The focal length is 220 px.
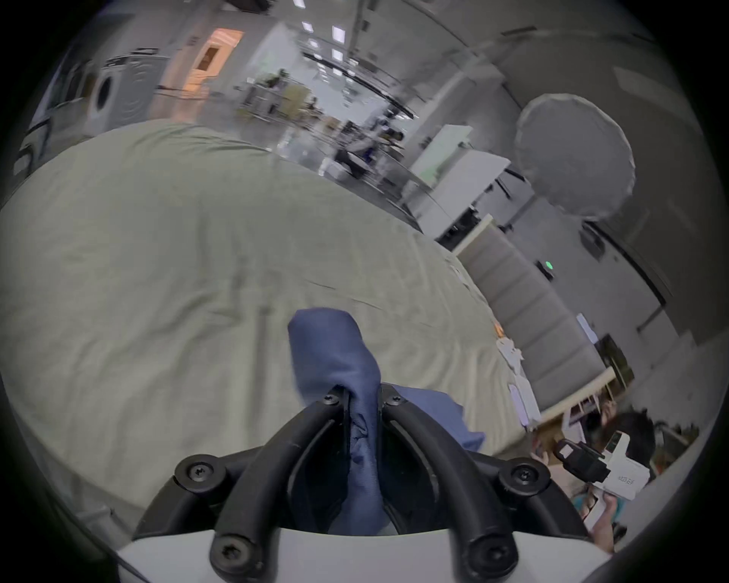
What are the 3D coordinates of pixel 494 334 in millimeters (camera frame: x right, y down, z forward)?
(593, 191, 866)

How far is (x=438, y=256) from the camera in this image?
1109 mm

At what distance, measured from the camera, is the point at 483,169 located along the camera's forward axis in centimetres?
255.2

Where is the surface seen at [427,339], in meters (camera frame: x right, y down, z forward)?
(0.153, 0.115, 0.507)

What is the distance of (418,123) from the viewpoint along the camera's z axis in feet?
14.780

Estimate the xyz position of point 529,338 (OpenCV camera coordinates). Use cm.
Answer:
(79.1, 22.1, 83.1)

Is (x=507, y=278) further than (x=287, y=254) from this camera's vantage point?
Yes

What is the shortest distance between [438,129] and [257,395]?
6.725m

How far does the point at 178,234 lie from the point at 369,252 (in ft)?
1.637

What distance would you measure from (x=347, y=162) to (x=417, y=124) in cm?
292.1

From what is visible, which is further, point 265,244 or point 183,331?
point 265,244

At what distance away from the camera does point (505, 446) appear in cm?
39.6

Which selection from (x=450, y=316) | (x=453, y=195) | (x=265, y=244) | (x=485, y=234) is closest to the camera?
(x=265, y=244)

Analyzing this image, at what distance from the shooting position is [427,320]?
57.2 cm

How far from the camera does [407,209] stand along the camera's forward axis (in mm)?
4226

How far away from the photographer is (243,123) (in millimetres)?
2877

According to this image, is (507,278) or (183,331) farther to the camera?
(507,278)

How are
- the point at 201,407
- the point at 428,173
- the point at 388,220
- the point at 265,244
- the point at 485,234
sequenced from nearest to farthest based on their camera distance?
1. the point at 201,407
2. the point at 265,244
3. the point at 388,220
4. the point at 485,234
5. the point at 428,173

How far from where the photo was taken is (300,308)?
0.342 metres

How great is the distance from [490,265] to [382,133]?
3497 mm

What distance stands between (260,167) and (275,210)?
0.306m

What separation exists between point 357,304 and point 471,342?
0.451 m

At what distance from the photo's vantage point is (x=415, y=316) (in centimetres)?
54.9
